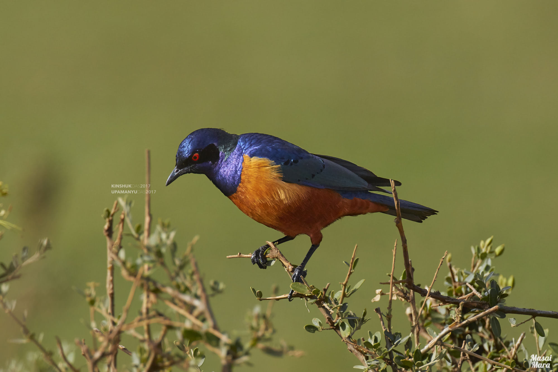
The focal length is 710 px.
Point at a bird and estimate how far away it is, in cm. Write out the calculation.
Position in the image: (286, 185)
Endpoints: (177, 154), (420, 221)
Span in the image = √((420 − 177)² + (221 − 154)²) = 252 px
Real span ≈ 18.3 cm
Depth = focal length × real span / span in the image = 710 × 18.3 / 252 = 51.6 cm
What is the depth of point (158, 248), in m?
0.307
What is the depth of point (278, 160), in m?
0.520
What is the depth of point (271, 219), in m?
0.502
